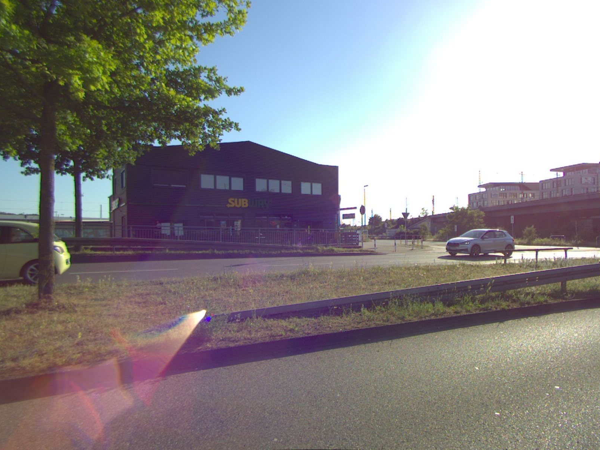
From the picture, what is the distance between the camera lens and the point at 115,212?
2940cm

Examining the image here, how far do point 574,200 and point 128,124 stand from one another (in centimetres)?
6730

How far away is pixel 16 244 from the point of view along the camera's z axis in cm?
879

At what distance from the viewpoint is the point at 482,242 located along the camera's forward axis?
1944 cm

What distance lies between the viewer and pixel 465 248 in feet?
64.3

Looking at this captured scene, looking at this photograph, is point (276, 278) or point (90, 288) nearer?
point (90, 288)

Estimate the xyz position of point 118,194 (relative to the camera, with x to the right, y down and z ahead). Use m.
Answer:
(-13.06, -2.12, 27.45)

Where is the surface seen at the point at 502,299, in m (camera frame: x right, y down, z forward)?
(3.59, 1.27, 6.34)

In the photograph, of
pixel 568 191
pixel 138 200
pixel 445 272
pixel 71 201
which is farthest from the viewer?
pixel 568 191

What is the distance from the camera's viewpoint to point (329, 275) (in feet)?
31.0

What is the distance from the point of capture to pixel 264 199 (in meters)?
30.9

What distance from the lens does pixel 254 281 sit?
857 cm

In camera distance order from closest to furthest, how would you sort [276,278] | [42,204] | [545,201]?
[42,204]
[276,278]
[545,201]

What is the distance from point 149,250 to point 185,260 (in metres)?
2.44

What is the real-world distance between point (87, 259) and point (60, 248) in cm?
62

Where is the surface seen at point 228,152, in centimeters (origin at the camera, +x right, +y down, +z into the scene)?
(-558, -547, 2954)

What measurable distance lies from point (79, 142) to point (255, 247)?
1104cm

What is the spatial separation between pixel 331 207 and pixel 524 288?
27687 millimetres

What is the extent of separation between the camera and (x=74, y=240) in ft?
30.6

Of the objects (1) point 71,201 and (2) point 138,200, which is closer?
(1) point 71,201

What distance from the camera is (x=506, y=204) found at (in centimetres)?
7272

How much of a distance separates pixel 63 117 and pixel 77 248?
10.2 ft
